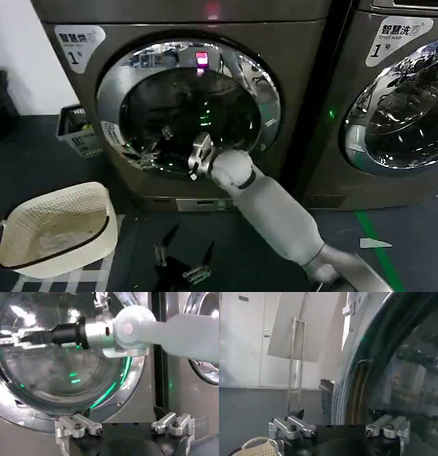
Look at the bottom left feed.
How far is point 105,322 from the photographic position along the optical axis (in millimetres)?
276

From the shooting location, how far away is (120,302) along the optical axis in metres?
0.384

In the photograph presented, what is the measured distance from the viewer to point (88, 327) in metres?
0.280

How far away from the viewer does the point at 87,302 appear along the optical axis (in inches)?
15.02

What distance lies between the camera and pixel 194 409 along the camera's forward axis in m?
0.491

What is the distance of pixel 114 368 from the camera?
403mm
